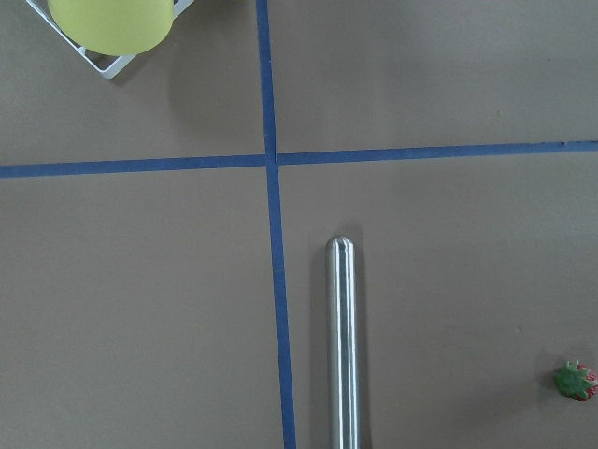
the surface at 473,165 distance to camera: 38.1 cm.
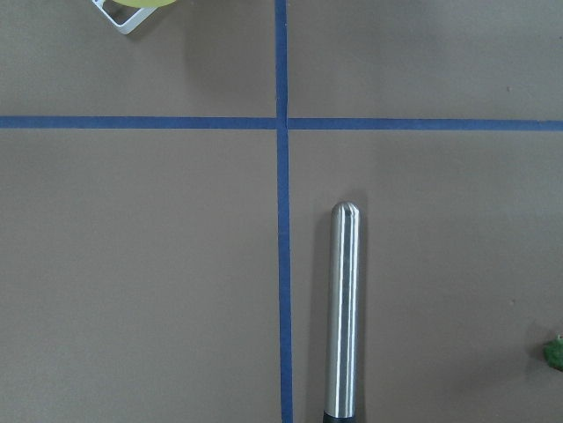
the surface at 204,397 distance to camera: 33.9 cm.
